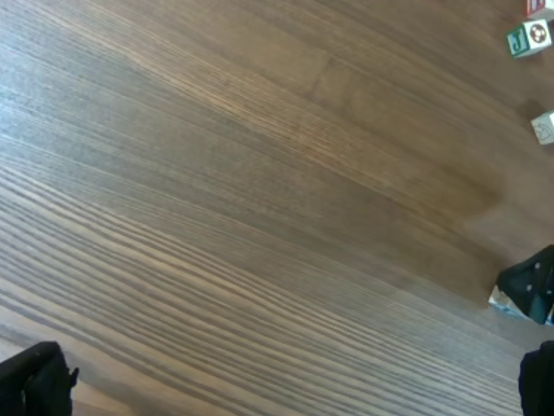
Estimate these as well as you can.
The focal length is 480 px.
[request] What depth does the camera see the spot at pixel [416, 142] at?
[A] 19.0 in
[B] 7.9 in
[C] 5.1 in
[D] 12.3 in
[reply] A
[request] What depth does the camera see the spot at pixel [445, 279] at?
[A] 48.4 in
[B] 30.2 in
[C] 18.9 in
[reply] C
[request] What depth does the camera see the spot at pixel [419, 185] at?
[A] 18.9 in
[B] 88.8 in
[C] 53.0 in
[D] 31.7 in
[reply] A
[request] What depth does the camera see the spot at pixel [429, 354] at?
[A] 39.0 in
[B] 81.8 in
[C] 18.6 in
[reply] C
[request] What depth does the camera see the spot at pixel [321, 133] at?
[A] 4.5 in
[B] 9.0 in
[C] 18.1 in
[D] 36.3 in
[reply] C
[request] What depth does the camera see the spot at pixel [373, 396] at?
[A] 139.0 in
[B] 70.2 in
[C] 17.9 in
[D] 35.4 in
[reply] C
